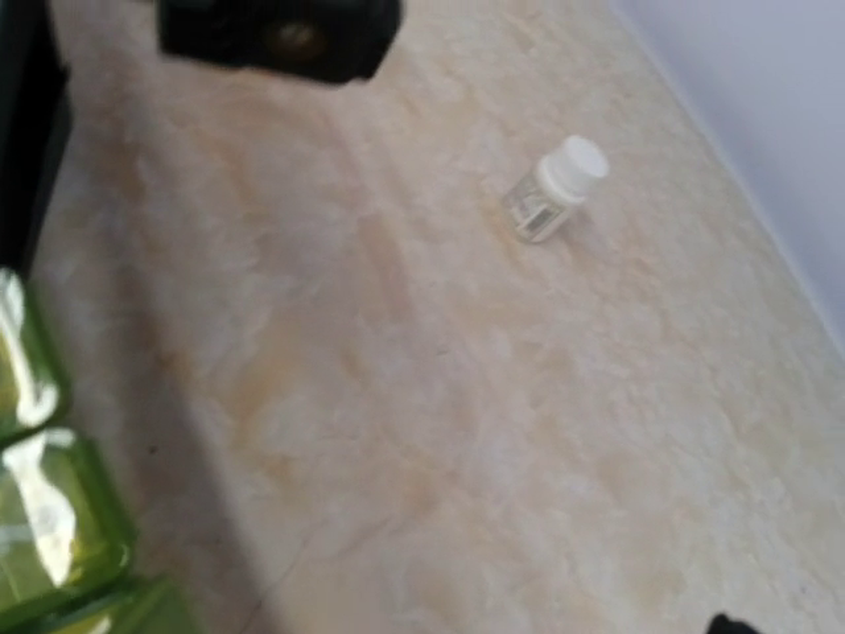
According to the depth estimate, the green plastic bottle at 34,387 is 10.4 cm from the camera.
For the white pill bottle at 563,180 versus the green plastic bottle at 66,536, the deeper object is the white pill bottle.
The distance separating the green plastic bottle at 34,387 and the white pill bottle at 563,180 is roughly 29.0 cm.
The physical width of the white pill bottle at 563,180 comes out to 3.3 cm.
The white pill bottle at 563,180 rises 6.0 cm from the counter.
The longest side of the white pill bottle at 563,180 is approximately 6.3 cm.
